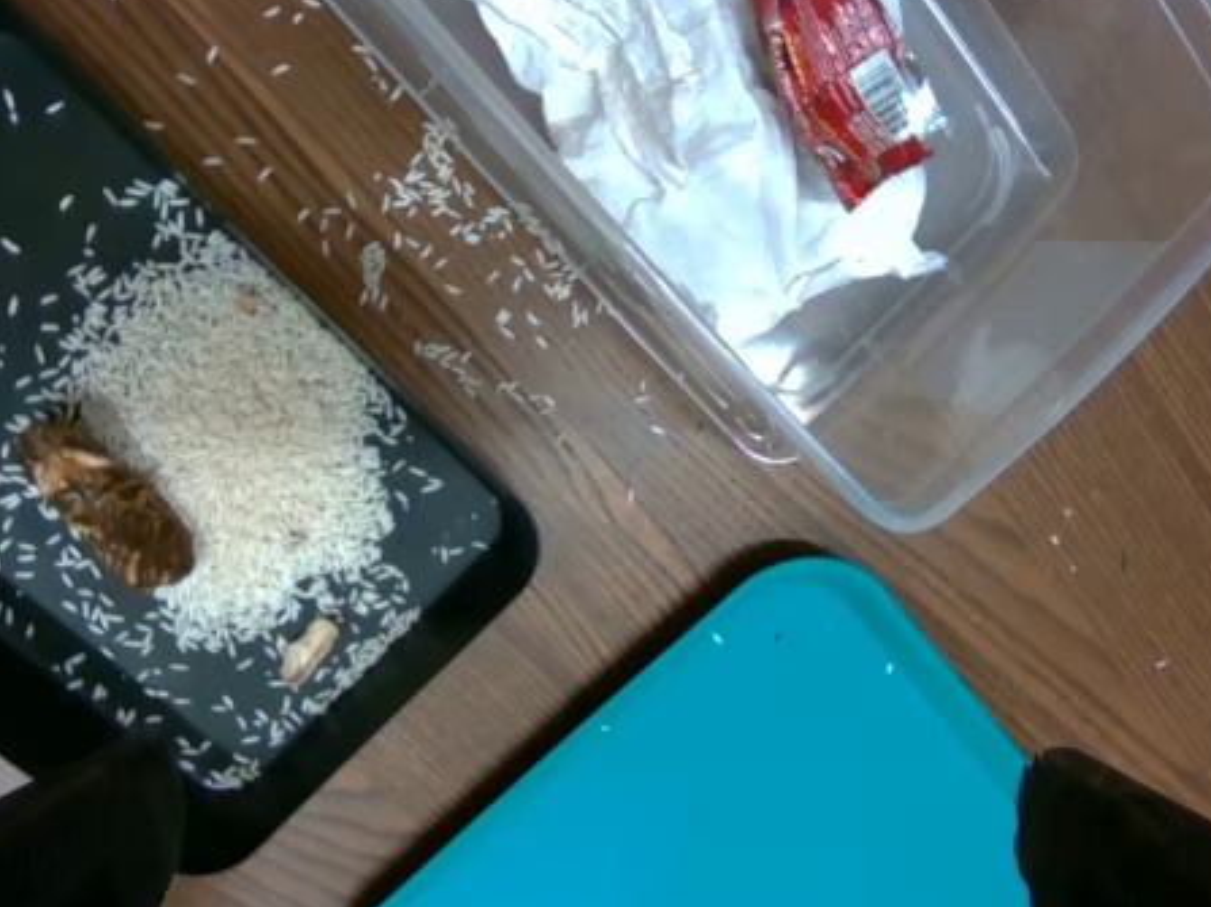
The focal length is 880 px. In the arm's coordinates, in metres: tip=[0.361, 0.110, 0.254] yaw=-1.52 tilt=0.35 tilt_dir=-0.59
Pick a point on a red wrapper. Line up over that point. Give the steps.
Red wrapper: at (857, 98)
Going straight down, the gripper lands at: (464, 446)
Offset right in the image ≈ 0.140 m
Offset up in the image ≈ 0.128 m
Image right, in the arm's axes = (cos(yaw), sin(yaw)) = (cos(-1.52), sin(-1.52)) = (0.051, -0.999)
Image up, in the arm's axes = (-sin(yaw), cos(yaw)) = (0.999, 0.051)
Move = offset right * image right + offset up * image up = 0.140 * (0.051, -0.999) + 0.128 * (0.999, 0.051) = (0.135, -0.133) m
New position = tip + move = (0.361, 0.110) + (0.135, -0.133) = (0.496, -0.023) m
Length of the move = sqrt(0.135^2 + (-0.133)^2) = 0.190 m
Lined up to begin with (within 0.02 m)? 0.190 >= 0.02, so no
